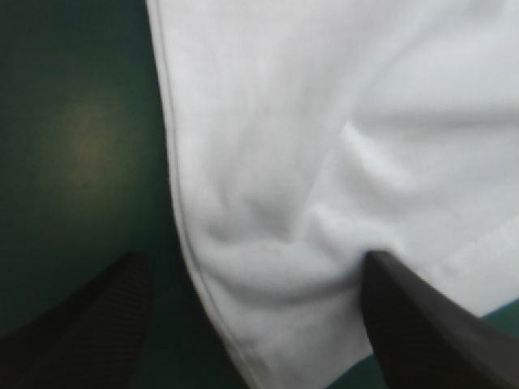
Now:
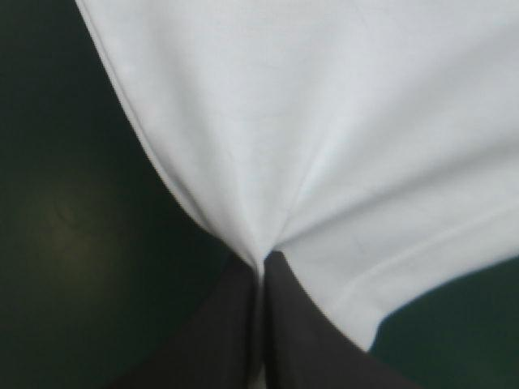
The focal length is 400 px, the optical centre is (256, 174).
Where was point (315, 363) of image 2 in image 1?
on the gripper
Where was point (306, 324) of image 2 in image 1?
on the gripper
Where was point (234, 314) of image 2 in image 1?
on the gripper
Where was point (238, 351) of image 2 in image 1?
on the gripper
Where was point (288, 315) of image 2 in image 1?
on the gripper
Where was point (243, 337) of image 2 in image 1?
on the gripper
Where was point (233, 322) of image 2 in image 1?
on the gripper
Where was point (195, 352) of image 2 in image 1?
on the gripper
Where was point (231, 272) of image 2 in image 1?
on the gripper
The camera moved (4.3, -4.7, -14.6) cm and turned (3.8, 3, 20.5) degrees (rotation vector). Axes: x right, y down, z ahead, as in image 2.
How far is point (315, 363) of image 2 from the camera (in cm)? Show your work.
In image 1: it moves with the camera, so can't triangulate
Estimated depth ≈ 6.5 cm
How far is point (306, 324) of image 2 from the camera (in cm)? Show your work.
In image 1: it moves with the camera, so can't triangulate
Estimated depth ≈ 7.8 cm
